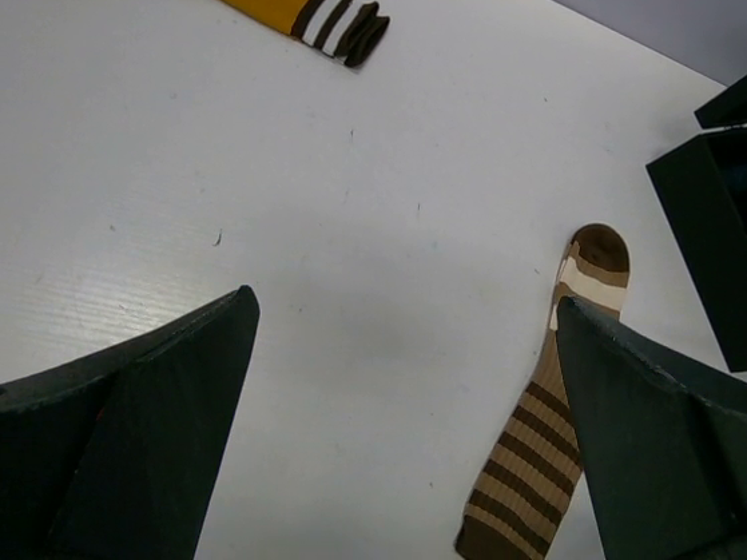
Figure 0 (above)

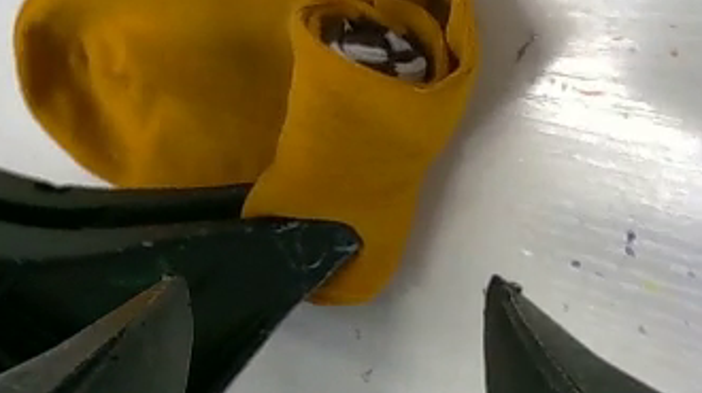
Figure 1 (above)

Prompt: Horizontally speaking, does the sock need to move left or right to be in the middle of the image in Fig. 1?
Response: right

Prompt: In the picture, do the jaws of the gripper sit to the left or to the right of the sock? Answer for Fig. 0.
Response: left

